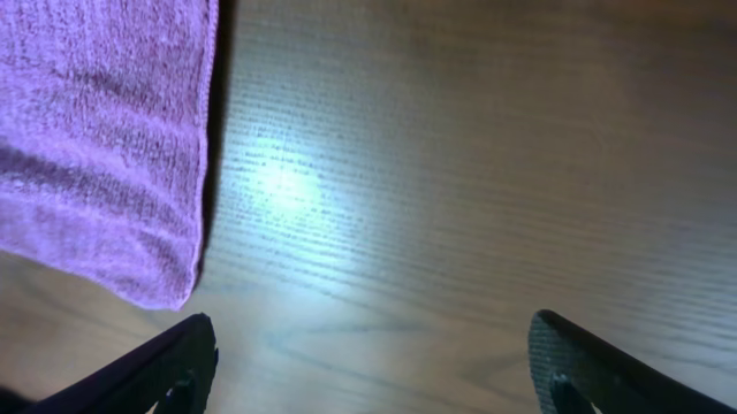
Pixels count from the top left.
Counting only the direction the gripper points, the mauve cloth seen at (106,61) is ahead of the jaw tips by 5.0 in.
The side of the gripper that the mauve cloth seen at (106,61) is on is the left.
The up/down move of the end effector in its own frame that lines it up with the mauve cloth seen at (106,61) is 2.4 in up.
